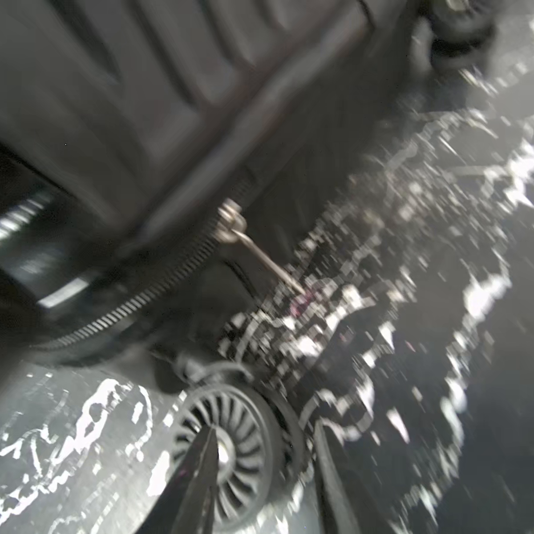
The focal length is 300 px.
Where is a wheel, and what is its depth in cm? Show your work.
Pixel: (460, 19)
Endpoints: (430, 22), (493, 22)
Apparent size = 493 - 430 = 63 px
Physical size ~ 5.2 cm
Distance = focal length * physical size / apparent size = 300 * 5.2 / 63 = 24.8 cm
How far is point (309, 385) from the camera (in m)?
0.17
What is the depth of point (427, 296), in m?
0.17
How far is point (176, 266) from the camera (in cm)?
10.2
